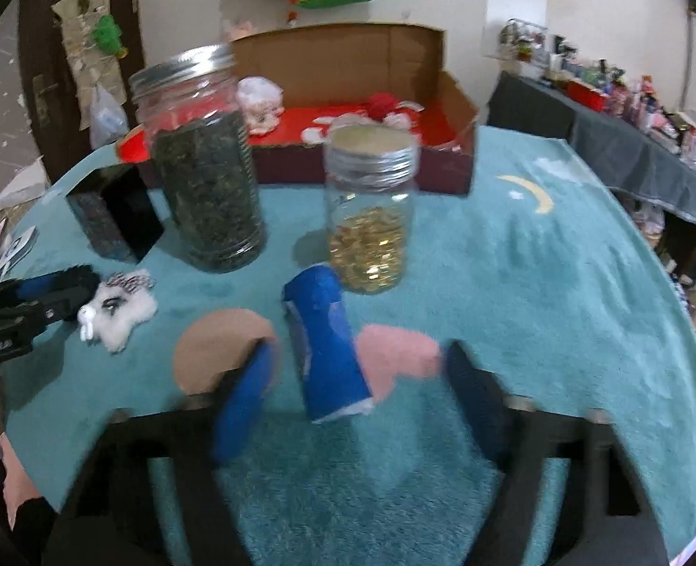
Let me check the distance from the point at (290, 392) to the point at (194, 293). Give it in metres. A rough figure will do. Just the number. 0.09
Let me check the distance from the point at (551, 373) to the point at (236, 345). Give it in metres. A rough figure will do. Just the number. 0.15
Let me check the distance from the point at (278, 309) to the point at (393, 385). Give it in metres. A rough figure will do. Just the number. 0.07
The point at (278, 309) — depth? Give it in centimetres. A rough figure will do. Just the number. 15
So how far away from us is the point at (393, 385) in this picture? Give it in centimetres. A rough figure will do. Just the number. 12
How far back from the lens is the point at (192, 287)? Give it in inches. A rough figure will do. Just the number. 6
